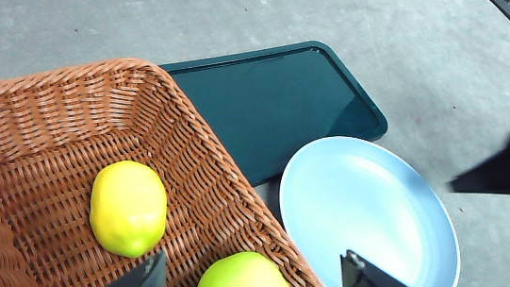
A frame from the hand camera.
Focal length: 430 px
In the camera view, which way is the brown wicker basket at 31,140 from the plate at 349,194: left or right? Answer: Left
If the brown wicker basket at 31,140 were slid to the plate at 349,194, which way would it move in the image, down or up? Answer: Down
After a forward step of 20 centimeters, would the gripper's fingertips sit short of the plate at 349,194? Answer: Yes
